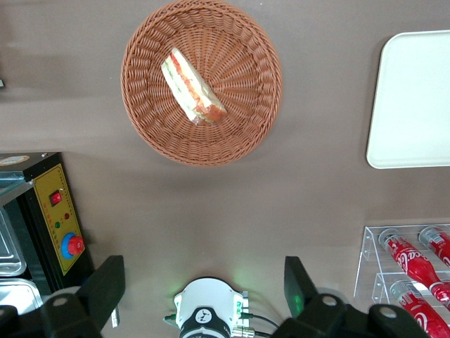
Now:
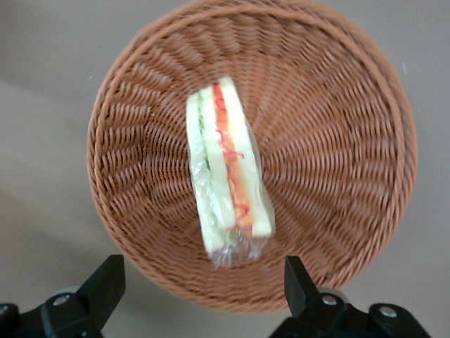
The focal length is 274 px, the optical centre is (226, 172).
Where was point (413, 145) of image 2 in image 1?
[269, 43]
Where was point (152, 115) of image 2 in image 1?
[147, 83]
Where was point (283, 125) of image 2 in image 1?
[211, 60]
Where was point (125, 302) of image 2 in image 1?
[176, 191]
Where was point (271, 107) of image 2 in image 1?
[201, 53]
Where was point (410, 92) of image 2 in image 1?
[269, 14]
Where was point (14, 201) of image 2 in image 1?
[99, 160]
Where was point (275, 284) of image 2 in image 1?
[242, 143]
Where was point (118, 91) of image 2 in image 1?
[127, 77]
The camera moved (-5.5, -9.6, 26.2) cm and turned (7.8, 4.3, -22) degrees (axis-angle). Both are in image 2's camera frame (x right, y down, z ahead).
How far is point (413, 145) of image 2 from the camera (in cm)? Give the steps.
Match in image 1: (269, 43)
Lens distortion: small
Without the rotation = (269, 43) rotated by (-7.8, -4.3, 22) degrees = (283, 106)
Disparity in x = 283 - 413 = -130 px
Pixels from centre = 283 - 226 = 57 px
Depth = (focal length * move right - pixels from centre * move ahead) / disparity = (274 * (-5.5) - 57 * 26.2) / (-130) = (-1507 - 1493.4) / (-130) = -3000.4 / (-130) = 23.1 cm
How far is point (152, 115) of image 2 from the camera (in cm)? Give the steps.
Match in image 1: (147, 83)
Lens distortion: small
Without the rotation = (147, 83) rotated by (-7.8, -4.3, 22) degrees = (160, 94)
Disparity in y = 94 - 115 = -21 px
Pixels from centre = 94 - 172 = -78 px
Depth = (focal length * move down - pixels from centre * move ahead) / disparity = (274 * (-9.6) - (-78) * 26.2) / (-21) = (-2630.4 - (-2043.6)) / (-21) = -586.8 / (-21) = 27.9 cm
